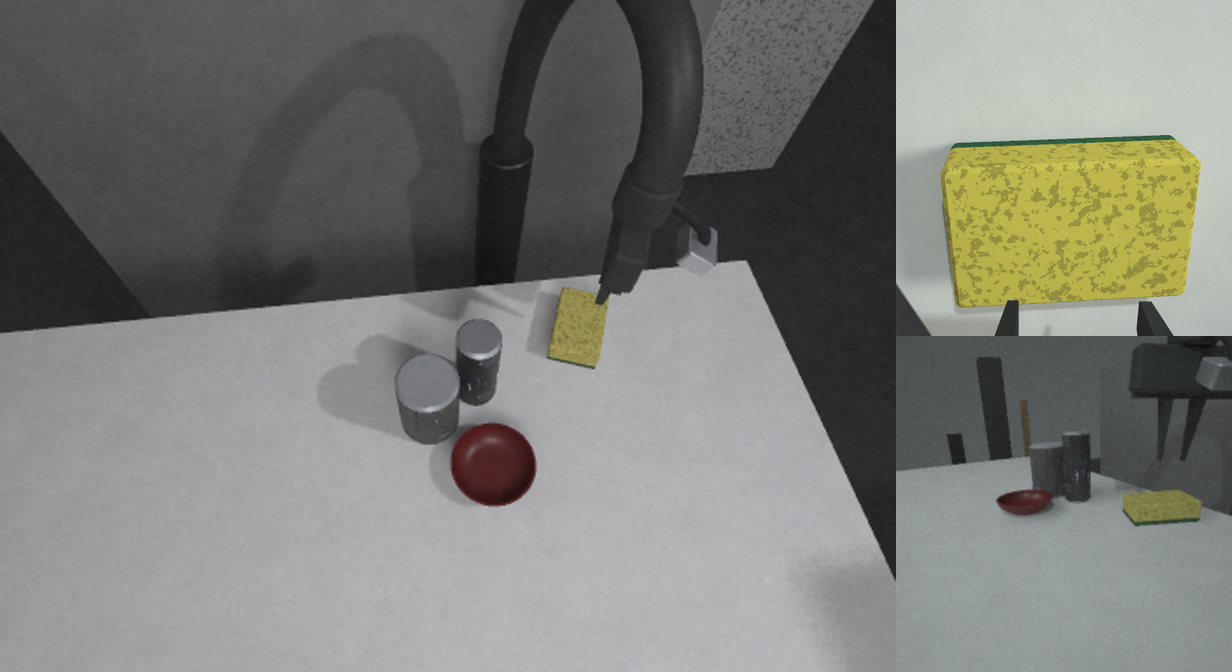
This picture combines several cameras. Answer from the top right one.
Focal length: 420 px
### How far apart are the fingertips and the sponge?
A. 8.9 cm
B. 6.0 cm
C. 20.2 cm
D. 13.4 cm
B

